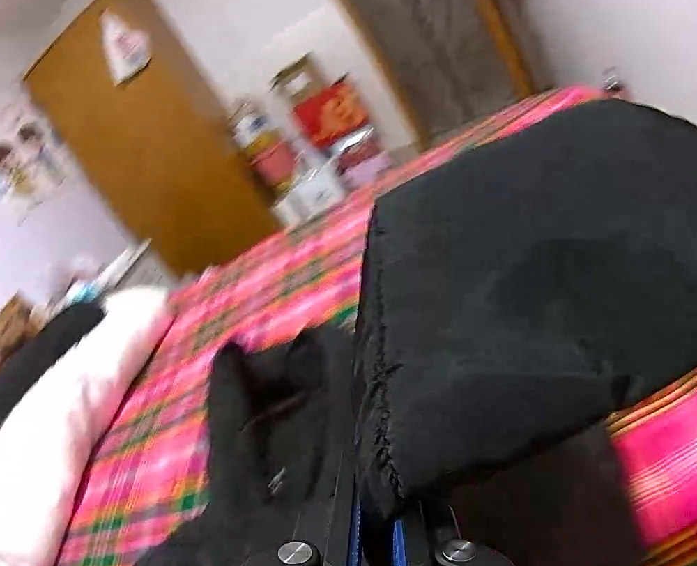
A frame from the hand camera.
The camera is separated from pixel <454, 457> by 0.09 metres.
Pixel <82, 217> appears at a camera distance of 2.08 metres.
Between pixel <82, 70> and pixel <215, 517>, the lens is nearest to pixel <215, 517>.
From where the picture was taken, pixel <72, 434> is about 0.76 metres away.
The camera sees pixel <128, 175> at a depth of 2.23 metres.
